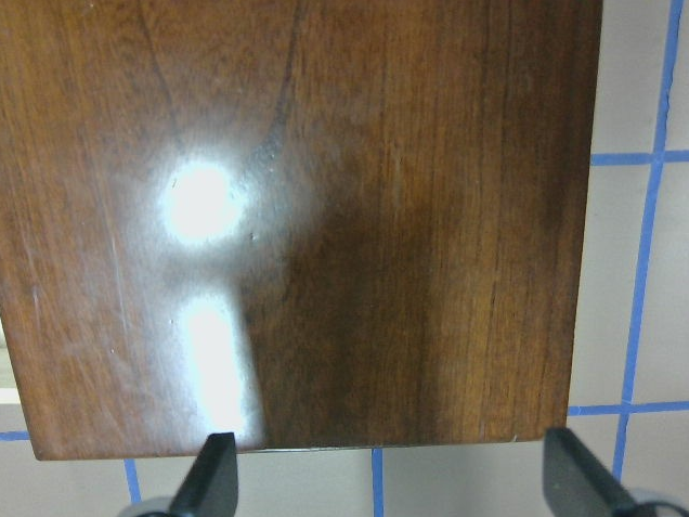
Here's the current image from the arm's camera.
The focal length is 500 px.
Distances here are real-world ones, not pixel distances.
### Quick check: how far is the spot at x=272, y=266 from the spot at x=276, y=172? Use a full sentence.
From the spot at x=272, y=266 to the spot at x=276, y=172 it is 4.0 centimeters.

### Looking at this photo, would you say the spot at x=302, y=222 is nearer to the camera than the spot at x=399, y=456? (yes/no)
yes

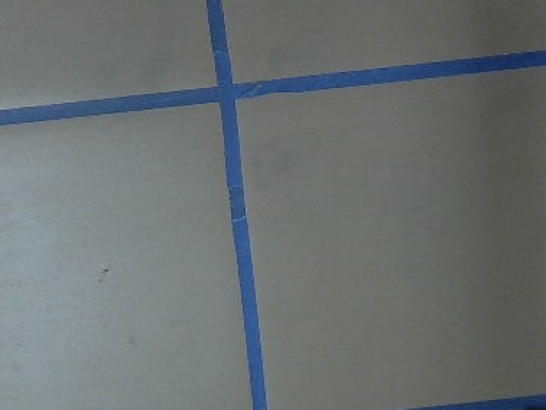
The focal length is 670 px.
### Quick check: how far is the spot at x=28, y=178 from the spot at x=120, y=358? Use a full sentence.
From the spot at x=28, y=178 to the spot at x=120, y=358 it is 13.9 centimeters.

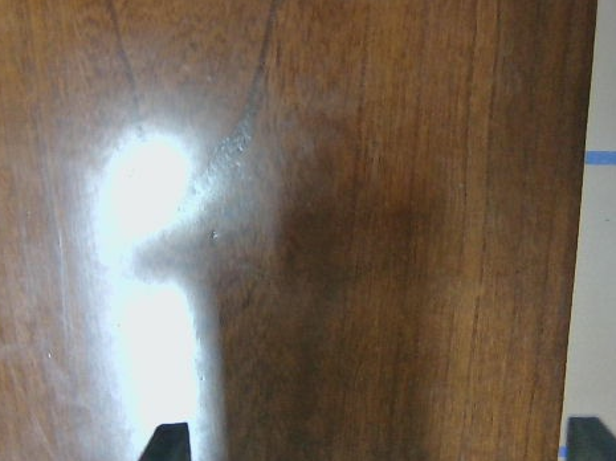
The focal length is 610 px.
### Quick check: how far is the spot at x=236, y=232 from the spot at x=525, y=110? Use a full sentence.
From the spot at x=236, y=232 to the spot at x=525, y=110 it is 12.0 centimeters.

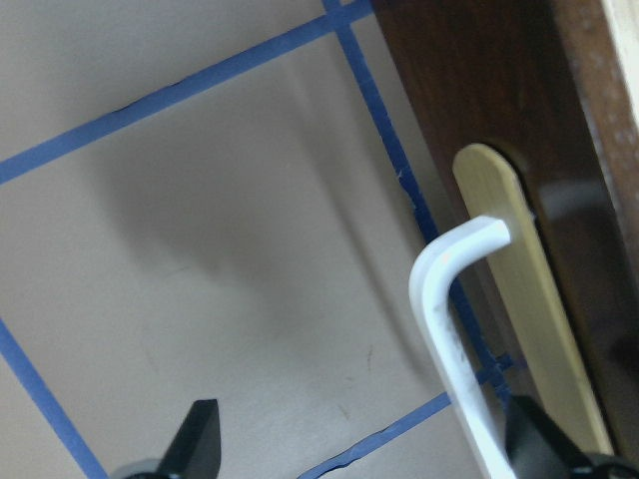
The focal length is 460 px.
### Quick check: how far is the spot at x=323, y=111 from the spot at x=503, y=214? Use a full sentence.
From the spot at x=323, y=111 to the spot at x=503, y=214 it is 14.4 centimeters.

